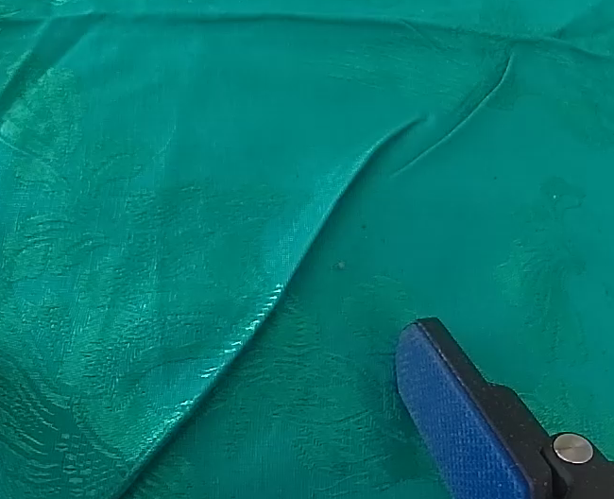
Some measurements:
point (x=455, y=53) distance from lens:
17.7 centimetres.
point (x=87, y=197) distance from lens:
13.0 centimetres.
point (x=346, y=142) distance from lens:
15.1 centimetres.
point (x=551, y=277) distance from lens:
14.3 centimetres.
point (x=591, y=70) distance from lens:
18.8 centimetres.
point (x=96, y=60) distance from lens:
15.1 centimetres.
